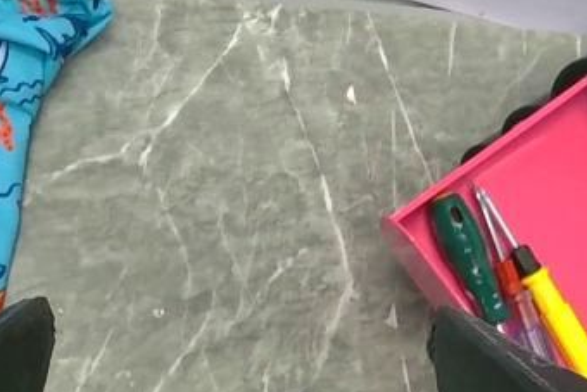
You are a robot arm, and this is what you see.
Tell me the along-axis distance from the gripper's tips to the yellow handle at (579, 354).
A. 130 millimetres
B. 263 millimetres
A
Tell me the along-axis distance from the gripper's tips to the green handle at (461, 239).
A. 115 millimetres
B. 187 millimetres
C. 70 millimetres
B
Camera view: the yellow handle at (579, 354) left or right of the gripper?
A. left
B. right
B
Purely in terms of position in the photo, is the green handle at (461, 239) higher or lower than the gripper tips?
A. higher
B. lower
A
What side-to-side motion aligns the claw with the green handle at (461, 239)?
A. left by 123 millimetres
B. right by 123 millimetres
B
